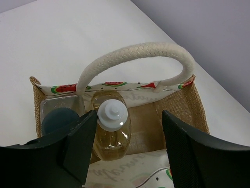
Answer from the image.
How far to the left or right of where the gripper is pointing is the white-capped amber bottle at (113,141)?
It's 16 millimeters left.
